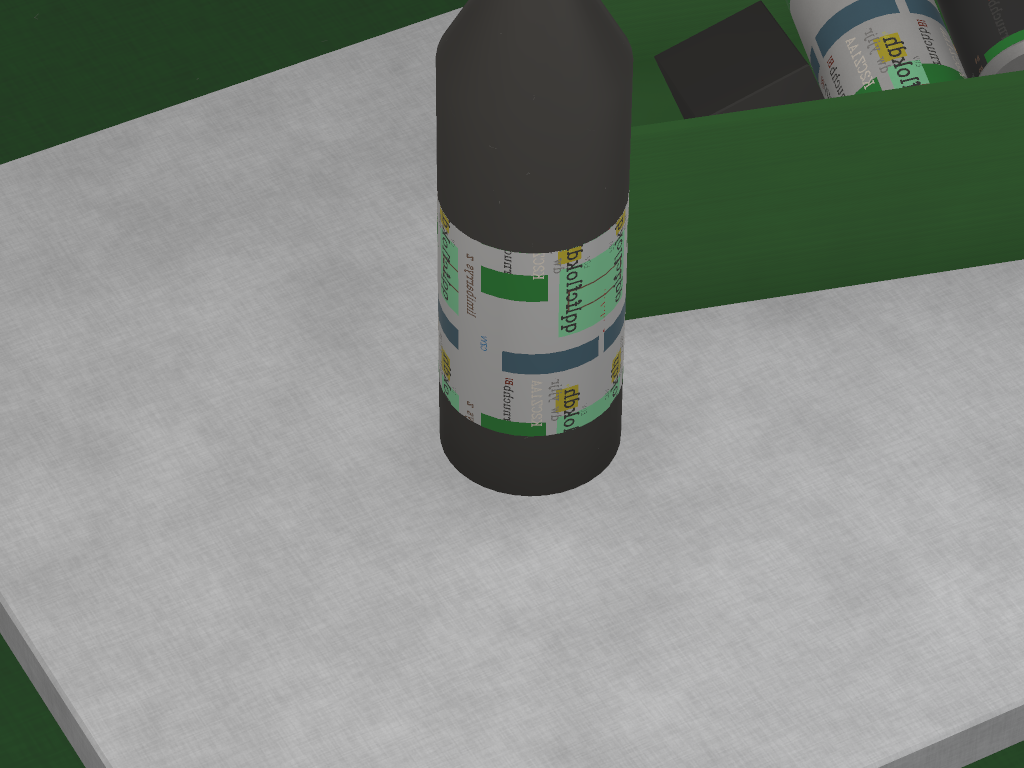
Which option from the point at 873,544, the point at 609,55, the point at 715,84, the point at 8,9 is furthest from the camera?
the point at 8,9

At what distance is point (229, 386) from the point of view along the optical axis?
2.00 metres

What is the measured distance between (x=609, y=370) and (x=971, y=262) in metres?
0.24

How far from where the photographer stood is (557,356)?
74.14 inches

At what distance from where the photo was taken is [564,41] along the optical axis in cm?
177.7

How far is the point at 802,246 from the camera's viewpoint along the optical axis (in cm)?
202.7

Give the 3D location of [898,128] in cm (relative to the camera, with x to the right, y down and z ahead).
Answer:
(18.8, -12.4, 198.7)

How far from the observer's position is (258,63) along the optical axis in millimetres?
3170

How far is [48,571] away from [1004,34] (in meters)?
0.54

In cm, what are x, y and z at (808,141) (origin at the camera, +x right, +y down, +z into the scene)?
(14.4, -11.8, 198.0)

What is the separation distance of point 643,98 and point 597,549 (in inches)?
12.99

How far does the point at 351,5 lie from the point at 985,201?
49.61 inches

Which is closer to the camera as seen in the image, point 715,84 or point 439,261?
point 439,261

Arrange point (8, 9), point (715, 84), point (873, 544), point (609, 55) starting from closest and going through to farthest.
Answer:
point (609, 55) < point (873, 544) < point (715, 84) < point (8, 9)

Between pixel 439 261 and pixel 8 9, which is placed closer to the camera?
pixel 439 261

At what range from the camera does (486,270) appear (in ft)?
6.07

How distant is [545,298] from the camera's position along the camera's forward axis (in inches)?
73.09

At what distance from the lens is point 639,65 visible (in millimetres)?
2175

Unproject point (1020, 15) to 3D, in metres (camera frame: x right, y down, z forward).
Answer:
(0.252, -0.183, 2.023)

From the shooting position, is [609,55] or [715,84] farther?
[715,84]

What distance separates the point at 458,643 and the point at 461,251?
181mm

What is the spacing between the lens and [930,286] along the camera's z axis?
6.736ft

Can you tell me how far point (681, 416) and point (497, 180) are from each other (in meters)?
0.22
